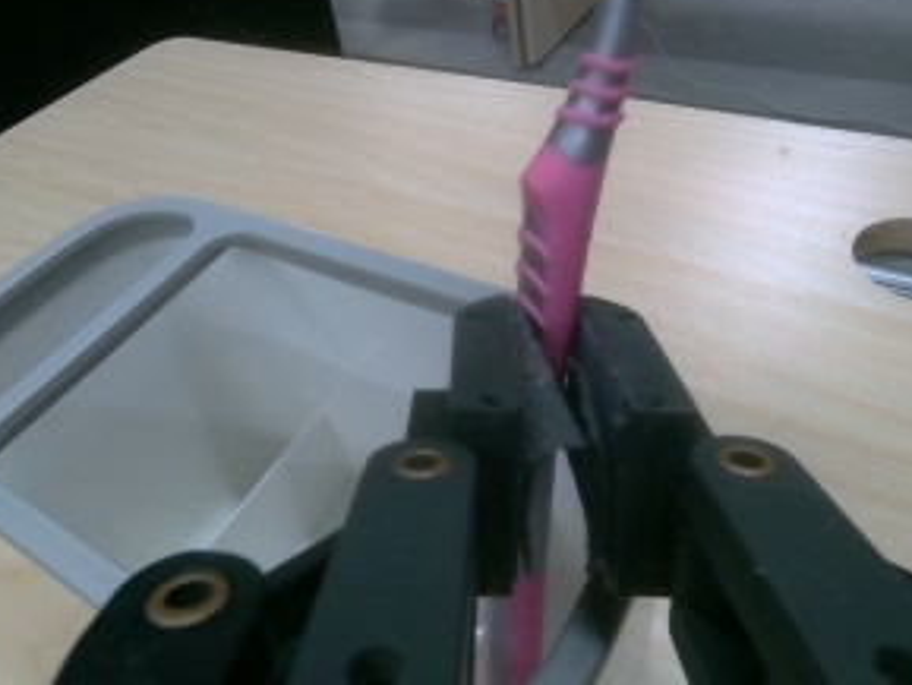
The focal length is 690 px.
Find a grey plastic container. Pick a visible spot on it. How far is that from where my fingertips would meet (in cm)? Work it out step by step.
Where the fingertips would meet: at (532, 346), depth ~ 11.2 cm
Grey plastic container: at (146, 405), depth ~ 15.3 cm
Ahead = object depth - fingertip depth = 15.3 - 11.2 = 4.1 cm
Right of the fingertips ~ -8.3 cm
Down from the fingertips ~ 1.6 cm
Straight-line distance = sqrt(ahead**2 + right**2 + down**2) = sqrt(4.1**2 + (-8.3)**2 + 1.6**2) = 9.4 cm
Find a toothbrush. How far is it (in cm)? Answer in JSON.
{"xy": [566, 172], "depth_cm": 8.3}
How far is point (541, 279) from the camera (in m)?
0.090
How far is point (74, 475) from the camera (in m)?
0.138
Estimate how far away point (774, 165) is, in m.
0.323
